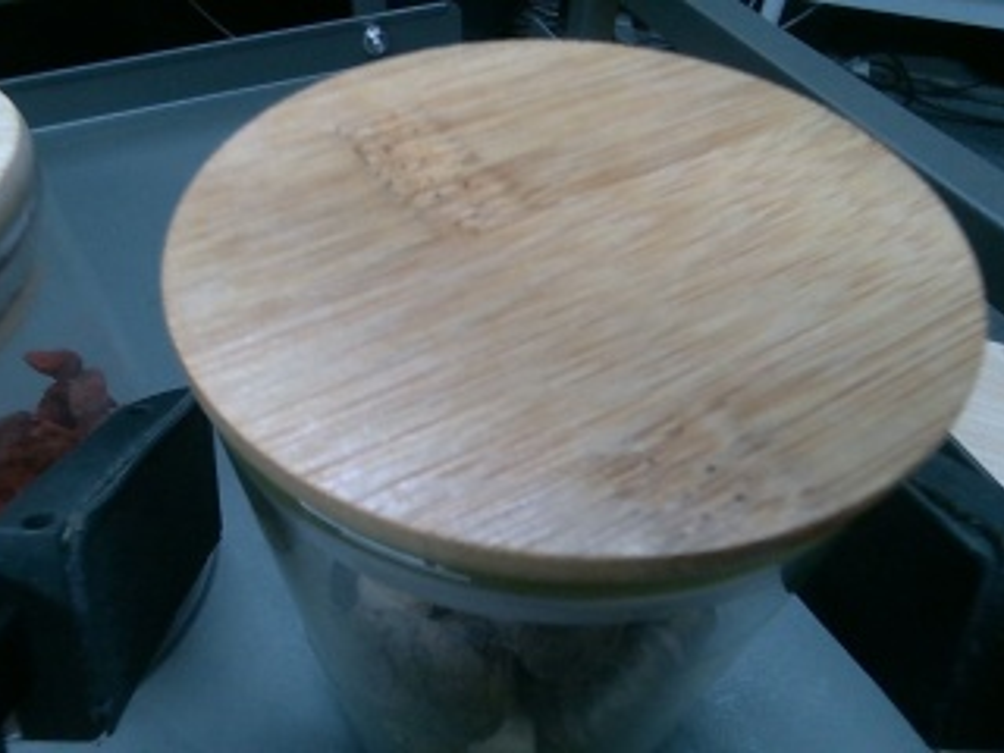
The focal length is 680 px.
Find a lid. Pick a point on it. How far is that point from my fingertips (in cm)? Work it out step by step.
Where the fingertips would meet: pixel (479, 415), depth: about 11.2 cm
Lid: pixel (575, 312), depth: about 5.2 cm
Forward = object depth - fingertip depth = 5.2 - 11.2 = -6.0 cm
Right of the fingertips: about 0.3 cm
Down from the fingertips: about -1.1 cm
Distance = sqrt(forward^2 + right^2 + down^2) = sqrt((-6.0)^2 + 0.3^2 + (-1.1)^2) = 6.1 cm
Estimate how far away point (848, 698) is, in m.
0.11
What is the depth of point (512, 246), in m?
0.06
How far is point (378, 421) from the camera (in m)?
0.05
